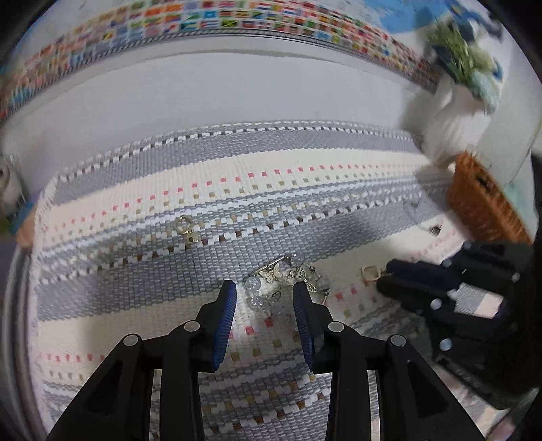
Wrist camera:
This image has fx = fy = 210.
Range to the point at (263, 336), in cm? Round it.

Approximately 11 cm

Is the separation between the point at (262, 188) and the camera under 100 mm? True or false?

False

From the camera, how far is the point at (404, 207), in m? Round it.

Approximately 0.20 m

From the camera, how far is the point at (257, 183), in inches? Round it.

Approximately 7 in

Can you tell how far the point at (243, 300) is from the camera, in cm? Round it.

Approximately 13 cm

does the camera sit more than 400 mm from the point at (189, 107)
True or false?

False

